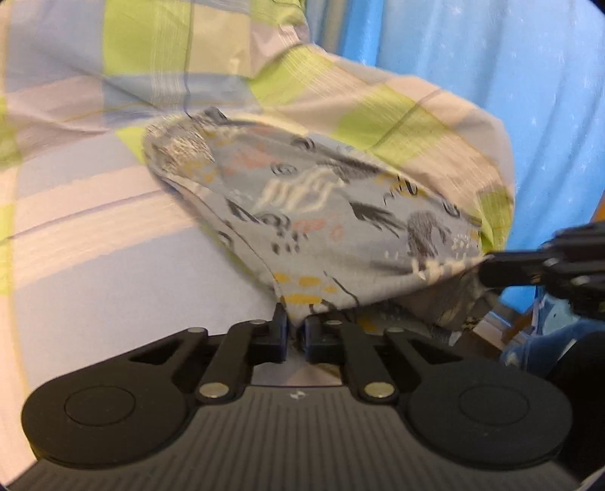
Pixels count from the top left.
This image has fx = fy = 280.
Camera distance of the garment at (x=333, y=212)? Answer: Roughly 26.0 centimetres
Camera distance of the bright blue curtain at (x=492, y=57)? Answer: Roughly 40.1 centimetres
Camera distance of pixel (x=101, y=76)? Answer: Roughly 28.8 centimetres
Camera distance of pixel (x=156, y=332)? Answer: Roughly 13.5 centimetres
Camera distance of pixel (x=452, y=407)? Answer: Roughly 4.9 centimetres
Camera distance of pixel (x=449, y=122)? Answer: Roughly 38.6 centimetres
